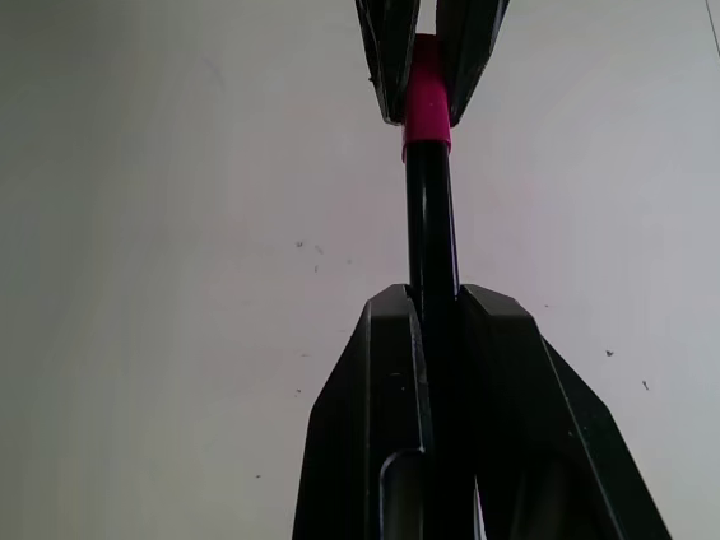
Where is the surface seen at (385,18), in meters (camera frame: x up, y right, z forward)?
(0.050, 0.005, 0.101)

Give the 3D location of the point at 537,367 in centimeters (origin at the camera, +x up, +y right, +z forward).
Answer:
(-1.3, 2.4, 6.7)

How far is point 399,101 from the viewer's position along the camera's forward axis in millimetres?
109

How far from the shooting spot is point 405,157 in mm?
105

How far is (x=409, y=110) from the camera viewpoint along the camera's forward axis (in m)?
0.106

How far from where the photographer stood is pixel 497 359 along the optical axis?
2.67 inches

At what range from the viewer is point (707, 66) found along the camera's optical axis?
320mm

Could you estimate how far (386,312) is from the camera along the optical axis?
79mm

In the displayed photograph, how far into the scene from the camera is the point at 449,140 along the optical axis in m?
0.104

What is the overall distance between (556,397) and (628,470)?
0.037 ft

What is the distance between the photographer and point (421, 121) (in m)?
0.104

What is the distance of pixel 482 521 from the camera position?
7.1 cm

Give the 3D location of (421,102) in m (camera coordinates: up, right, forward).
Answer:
(0.035, 0.013, 0.105)
